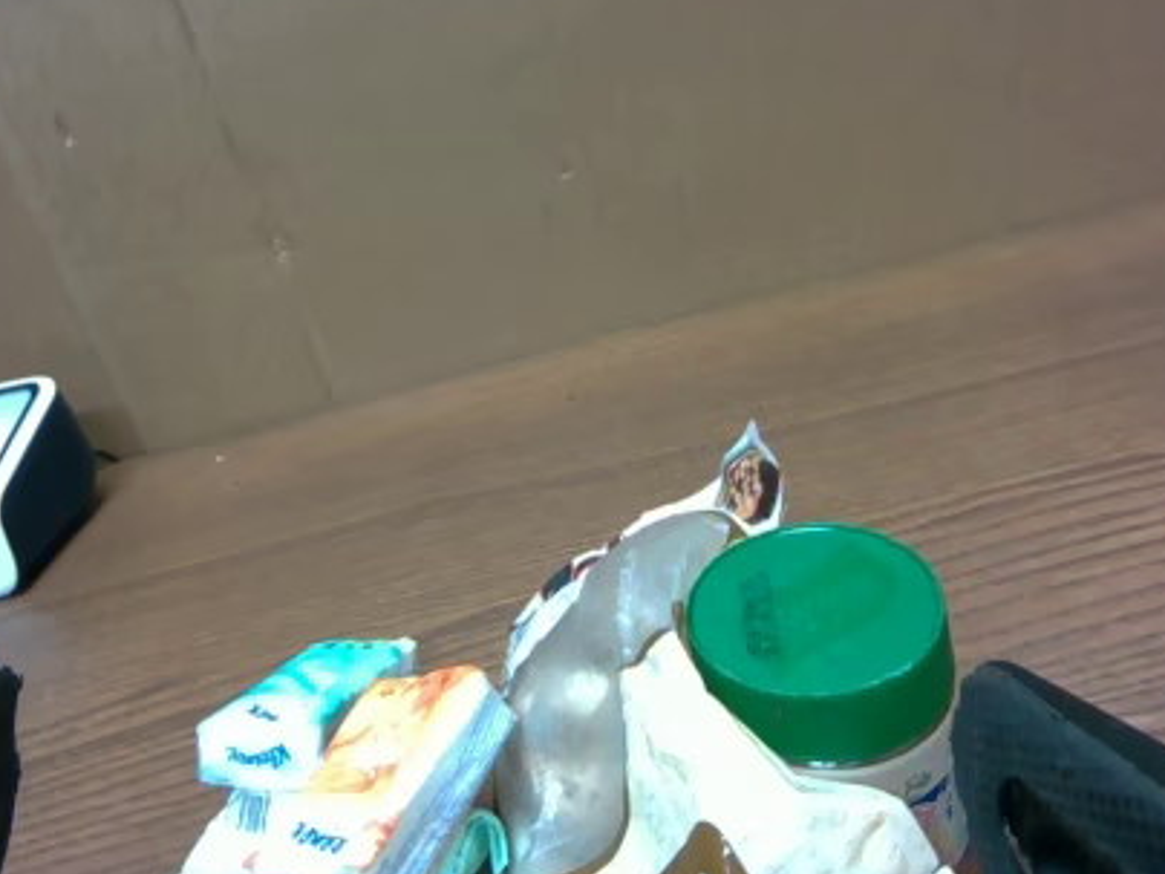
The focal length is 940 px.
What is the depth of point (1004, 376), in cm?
45.5
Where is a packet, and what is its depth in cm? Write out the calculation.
Position in the image: (263, 736)
Edges: (208, 784), (411, 641)
Apparent size = √((411 - 208)² + (784 - 641)²) = 248 px
Actual size ≈ 8.7 cm
Depth = focal length × actual size / apparent size = 940 × 8.7 / 248 = 33.0 cm
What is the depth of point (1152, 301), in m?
0.48
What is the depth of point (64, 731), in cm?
41.4
